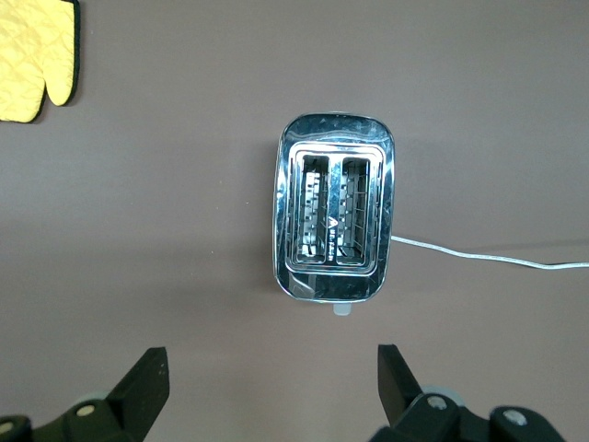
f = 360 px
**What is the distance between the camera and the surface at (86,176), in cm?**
approximately 64.1 centimeters

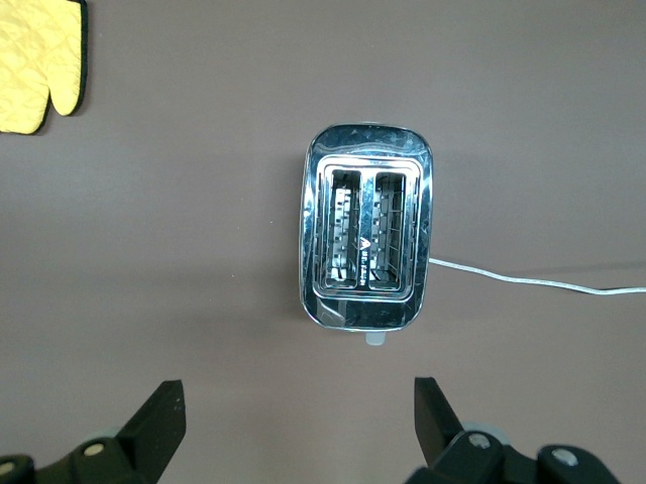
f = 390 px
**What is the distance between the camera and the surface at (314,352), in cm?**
approximately 66.2 centimeters

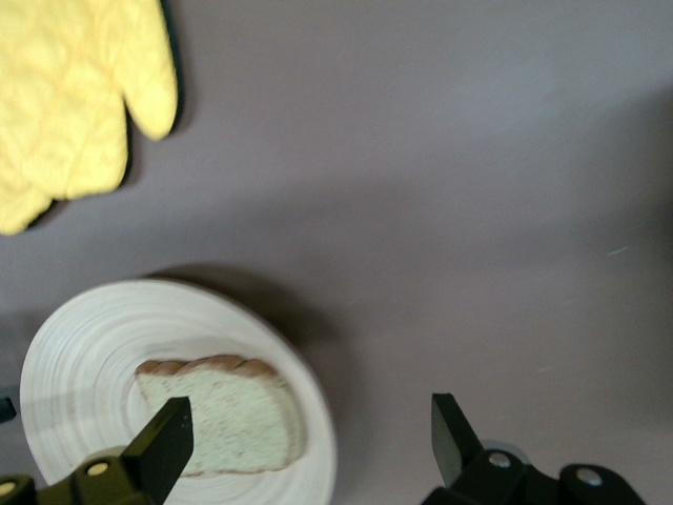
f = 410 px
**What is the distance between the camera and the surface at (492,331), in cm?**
approximately 33.9 centimeters

